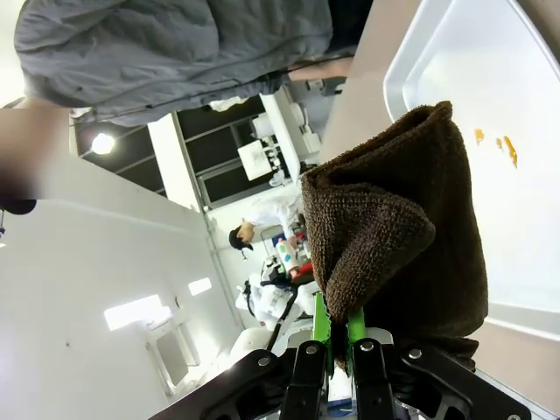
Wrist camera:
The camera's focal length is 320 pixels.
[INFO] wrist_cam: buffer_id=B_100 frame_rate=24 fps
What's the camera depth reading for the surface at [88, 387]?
I'd say 165.2cm.
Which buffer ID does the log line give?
B_100
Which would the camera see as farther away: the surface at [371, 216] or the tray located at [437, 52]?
The tray located at [437, 52], I'd say.
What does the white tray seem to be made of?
Probably plastic.
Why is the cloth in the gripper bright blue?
The cloth in the gripper isn't blue; it's dark brown.
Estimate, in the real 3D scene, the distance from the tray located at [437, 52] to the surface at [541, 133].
Estimated: 15.6cm.
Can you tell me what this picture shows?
A gripper holds up a folded cloth beside a white tray with a few small stains, in a bright room with people and equipment in the background.
